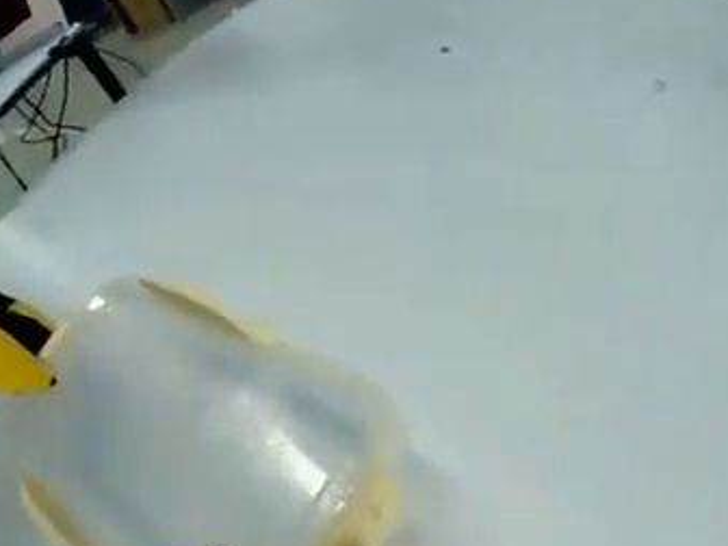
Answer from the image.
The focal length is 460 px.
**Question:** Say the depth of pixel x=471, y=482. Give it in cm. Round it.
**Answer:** 18 cm.

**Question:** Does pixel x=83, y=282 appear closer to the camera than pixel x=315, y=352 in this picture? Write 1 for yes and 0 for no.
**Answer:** 0

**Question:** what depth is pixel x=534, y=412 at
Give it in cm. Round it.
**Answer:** 19 cm.

